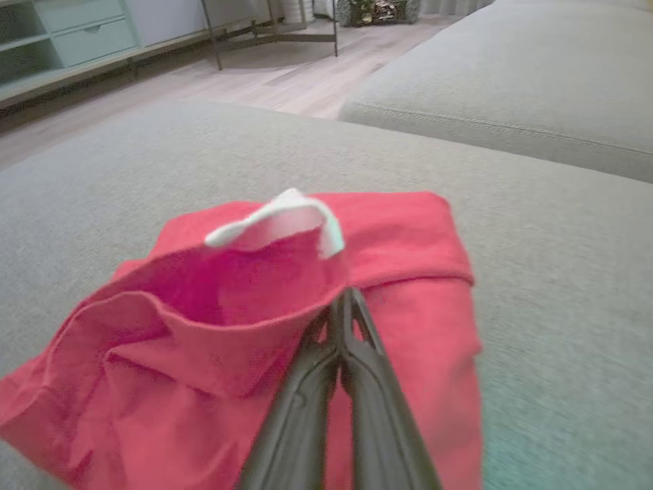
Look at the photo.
I'd like to know which is nearer the camera: pixel (35, 427) or pixel (79, 125). Answer: pixel (35, 427)
What distance is there between pixel (139, 322) and pixel (247, 131) (mm)? Number only. Answer: 308
Estimate how far from the lens pixel (47, 42) is. (in mm) Number only. Answer: 1663
distance from camera to pixel (421, 90) (mm)? Number only. Answer: 522
